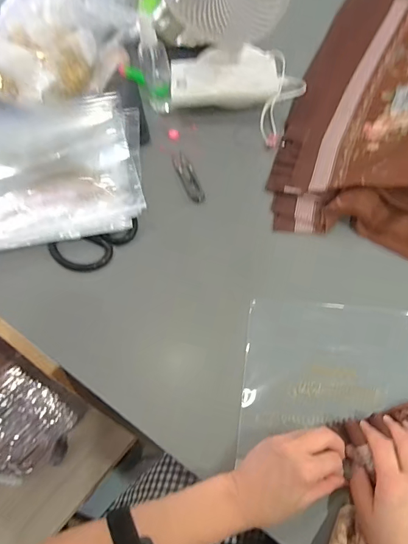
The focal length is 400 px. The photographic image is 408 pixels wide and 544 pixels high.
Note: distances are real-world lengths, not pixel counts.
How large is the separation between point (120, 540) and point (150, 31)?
62.5cm

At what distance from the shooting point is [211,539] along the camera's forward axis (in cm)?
32.4

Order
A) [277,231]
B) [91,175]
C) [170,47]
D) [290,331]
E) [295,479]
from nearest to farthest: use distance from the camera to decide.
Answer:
[295,479]
[290,331]
[277,231]
[91,175]
[170,47]

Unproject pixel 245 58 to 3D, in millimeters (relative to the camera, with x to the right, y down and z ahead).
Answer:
(71, -330, 690)

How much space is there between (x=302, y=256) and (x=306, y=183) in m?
0.10

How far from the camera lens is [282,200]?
57.5 centimetres

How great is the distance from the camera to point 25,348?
501 mm

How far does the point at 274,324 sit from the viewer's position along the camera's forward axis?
505mm

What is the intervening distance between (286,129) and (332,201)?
16.3 centimetres

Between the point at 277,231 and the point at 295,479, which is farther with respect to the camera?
the point at 277,231

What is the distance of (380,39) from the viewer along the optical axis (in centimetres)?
71.5

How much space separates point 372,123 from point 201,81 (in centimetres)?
26.2

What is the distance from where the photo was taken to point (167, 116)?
68.2 cm

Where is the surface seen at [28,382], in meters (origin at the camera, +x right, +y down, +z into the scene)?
(-0.282, 0.184, 0.679)

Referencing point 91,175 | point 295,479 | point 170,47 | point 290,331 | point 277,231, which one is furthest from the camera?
point 170,47

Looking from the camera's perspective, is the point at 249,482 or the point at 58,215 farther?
the point at 58,215

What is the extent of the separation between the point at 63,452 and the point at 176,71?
28.87 inches

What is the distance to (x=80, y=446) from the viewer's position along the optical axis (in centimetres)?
82.9

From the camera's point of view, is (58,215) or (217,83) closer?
(58,215)

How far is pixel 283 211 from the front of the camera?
56.4 centimetres

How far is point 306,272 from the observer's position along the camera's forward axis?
541 mm

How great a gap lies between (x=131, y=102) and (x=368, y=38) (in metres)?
0.41

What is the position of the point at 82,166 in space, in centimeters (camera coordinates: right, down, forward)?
(-16.8, -14.4, 62.9)
